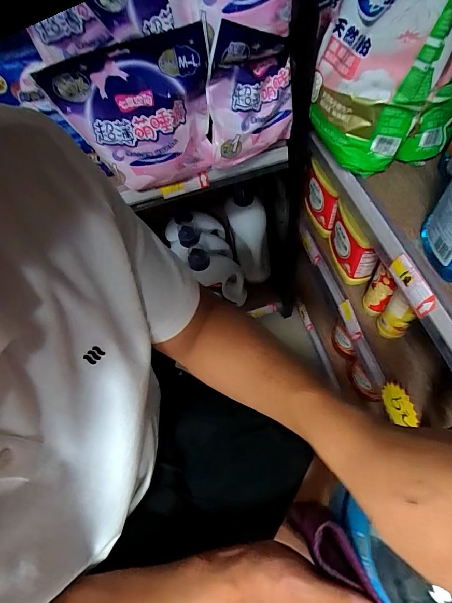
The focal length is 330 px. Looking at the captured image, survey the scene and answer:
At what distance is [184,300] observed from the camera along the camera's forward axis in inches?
12.85

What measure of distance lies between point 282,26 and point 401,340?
0.613 meters

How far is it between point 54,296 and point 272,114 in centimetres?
50.7

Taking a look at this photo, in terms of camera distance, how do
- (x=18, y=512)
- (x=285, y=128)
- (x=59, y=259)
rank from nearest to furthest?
1. (x=59, y=259)
2. (x=18, y=512)
3. (x=285, y=128)

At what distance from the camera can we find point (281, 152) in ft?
2.180

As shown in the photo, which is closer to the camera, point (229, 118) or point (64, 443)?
point (64, 443)

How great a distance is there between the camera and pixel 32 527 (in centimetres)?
26.9

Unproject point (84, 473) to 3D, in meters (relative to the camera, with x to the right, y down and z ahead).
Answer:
(-0.136, 0.164, 0.320)

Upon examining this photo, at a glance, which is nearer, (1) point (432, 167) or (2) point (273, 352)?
(2) point (273, 352)

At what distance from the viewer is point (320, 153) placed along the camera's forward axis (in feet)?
2.314

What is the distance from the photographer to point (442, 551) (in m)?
0.167

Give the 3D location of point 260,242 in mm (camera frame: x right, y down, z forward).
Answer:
(113, -190, 1080)

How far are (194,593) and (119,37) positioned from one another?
2.266ft

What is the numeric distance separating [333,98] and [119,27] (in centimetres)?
33.8

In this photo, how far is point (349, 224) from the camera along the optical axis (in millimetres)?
692

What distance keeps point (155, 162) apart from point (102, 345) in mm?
413

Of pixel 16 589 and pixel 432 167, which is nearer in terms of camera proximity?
pixel 16 589

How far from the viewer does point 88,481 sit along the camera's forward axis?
325mm

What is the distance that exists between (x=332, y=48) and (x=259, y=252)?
631 mm

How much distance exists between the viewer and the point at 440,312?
452 mm

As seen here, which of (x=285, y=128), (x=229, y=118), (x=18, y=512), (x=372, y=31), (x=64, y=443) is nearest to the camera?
(x=18, y=512)

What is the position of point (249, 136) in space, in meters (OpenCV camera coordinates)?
(0.040, -0.279, 0.566)

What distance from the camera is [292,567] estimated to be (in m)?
0.284
